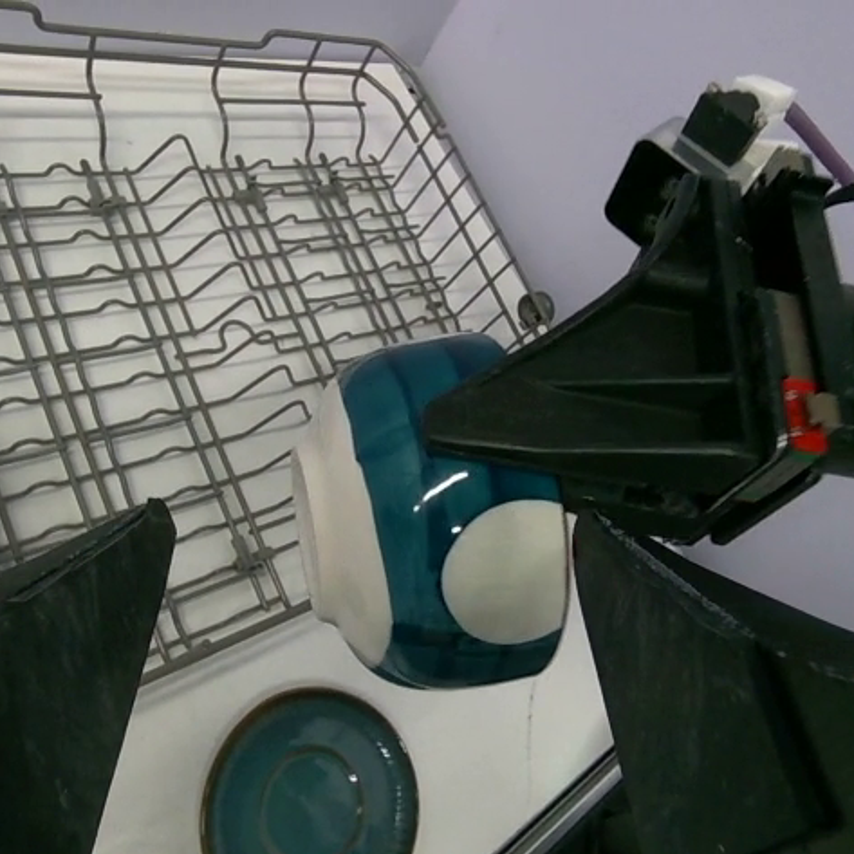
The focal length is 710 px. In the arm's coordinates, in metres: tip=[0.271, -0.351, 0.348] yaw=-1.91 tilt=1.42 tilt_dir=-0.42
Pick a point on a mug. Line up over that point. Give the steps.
Mug: at (434, 555)
Spot straight below the gripper: (108, 714)
Error right in the image: about 0.029 m
Error up in the image: about 0.004 m
Image right, in the arm's axes = (cos(yaw), sin(yaw)) = (cos(-1.91), sin(-1.91)) = (-0.333, -0.943)
Image up, in the arm's axes = (-sin(yaw), cos(yaw)) = (0.943, -0.333)
Move = error right * image right + error up * image up = 0.029 * (-0.333, -0.943) + 0.004 * (0.943, -0.333) = (-0.006, -0.029) m
Target = tip + move = (0.271, -0.351) + (-0.006, -0.029) = (0.265, -0.380) m
Distance to move = sqrt((-0.006)^2 + (-0.029)^2) = 0.030 m
Lined up before the move (within 0.02 m)? 0.030 >= 0.02, so no
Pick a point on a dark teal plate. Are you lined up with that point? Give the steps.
Dark teal plate: at (311, 780)
Spot straight below the gripper: (108, 714)
Error right in the image: about 0.128 m
Error up in the image: about -0.029 m
Image right, in the arm's axes = (cos(yaw), sin(yaw)) = (cos(-1.91), sin(-1.91)) = (-0.333, -0.943)
Image up, in the arm's axes = (-sin(yaw), cos(yaw)) = (0.943, -0.333)
Move = error right * image right + error up * image up = 0.128 * (-0.333, -0.943) + (-0.029) * (0.943, -0.333) = (-0.070, -0.111) m
Target = tip + move = (0.271, -0.351) + (-0.070, -0.111) = (0.201, -0.462) m
Distance to move = sqrt((-0.070)^2 + (-0.111)^2) = 0.131 m
Lined up (within 0.02 m)? 0.131 >= 0.02, so no
